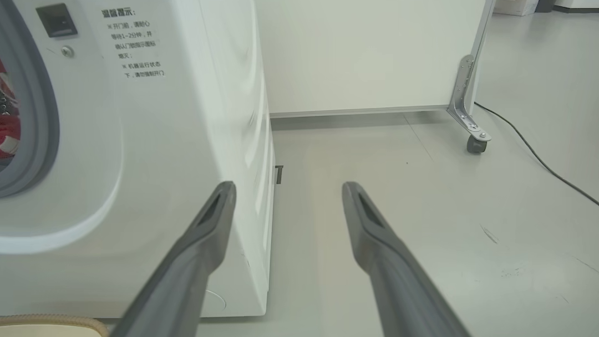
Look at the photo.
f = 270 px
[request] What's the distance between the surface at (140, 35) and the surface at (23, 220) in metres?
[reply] 0.274 meters
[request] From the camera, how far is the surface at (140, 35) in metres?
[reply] 0.163 meters
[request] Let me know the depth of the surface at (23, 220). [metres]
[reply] 0.267 meters
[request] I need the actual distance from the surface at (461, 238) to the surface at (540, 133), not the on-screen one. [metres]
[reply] 0.524 meters
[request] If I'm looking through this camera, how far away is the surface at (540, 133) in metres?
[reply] 0.804 meters
